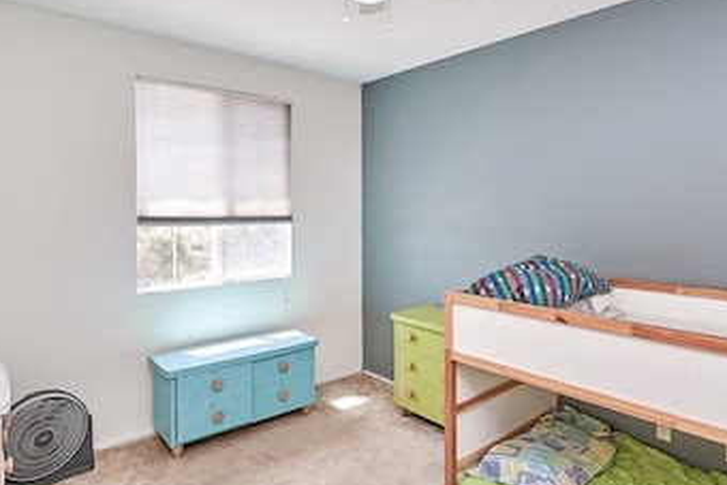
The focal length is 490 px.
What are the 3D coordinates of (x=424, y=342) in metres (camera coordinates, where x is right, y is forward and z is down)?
(0.42, 3.32, 0.65)

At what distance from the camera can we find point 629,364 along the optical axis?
1.69 meters

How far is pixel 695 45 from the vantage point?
7.42 ft

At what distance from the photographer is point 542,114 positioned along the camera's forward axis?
2969 millimetres

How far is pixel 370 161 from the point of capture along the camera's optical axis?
4.23m

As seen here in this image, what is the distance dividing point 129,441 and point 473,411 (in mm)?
2163

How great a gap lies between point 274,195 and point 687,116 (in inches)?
107

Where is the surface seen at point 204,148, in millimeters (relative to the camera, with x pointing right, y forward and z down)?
(-1071, 3387, -663)

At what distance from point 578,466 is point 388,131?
2.76m

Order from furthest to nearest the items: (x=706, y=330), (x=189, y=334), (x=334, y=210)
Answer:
(x=334, y=210)
(x=189, y=334)
(x=706, y=330)

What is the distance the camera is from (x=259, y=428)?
3357 mm

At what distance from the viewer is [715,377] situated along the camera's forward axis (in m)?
1.49

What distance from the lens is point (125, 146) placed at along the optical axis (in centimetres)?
307

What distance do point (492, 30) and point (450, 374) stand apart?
2.09 m

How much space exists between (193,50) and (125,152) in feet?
2.70

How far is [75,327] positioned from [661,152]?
11.2ft

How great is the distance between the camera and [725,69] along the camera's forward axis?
218 cm

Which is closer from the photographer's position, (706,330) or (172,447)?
(706,330)

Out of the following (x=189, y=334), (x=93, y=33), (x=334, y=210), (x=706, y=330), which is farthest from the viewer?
(x=334, y=210)

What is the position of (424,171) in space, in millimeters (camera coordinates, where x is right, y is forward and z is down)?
(489, 3754, -567)

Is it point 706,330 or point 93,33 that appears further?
point 93,33

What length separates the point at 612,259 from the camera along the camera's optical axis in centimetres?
271

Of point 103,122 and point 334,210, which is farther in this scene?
point 334,210
